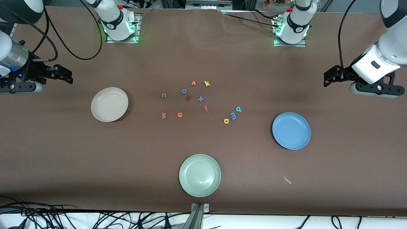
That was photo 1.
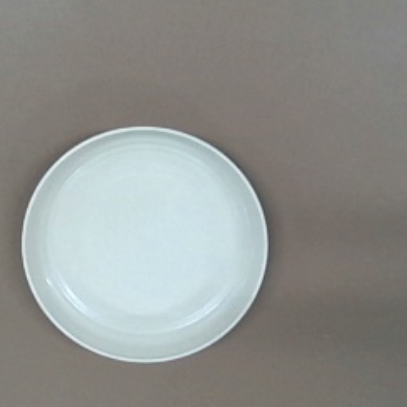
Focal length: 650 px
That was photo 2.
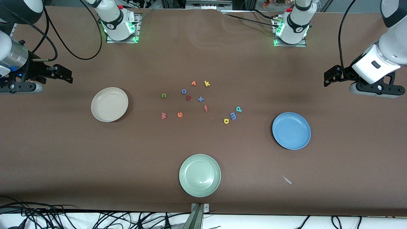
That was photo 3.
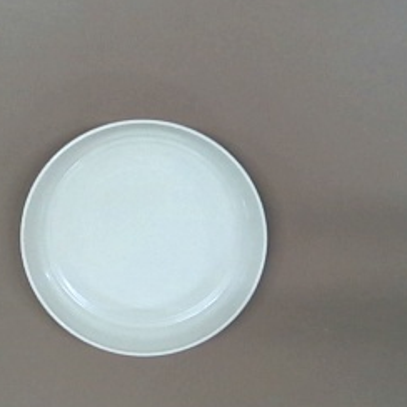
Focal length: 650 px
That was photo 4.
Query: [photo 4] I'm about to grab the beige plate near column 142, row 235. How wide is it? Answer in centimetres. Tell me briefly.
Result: Approximately 19.9 cm.
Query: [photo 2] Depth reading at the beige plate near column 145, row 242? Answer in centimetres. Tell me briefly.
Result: About 54.0 cm.
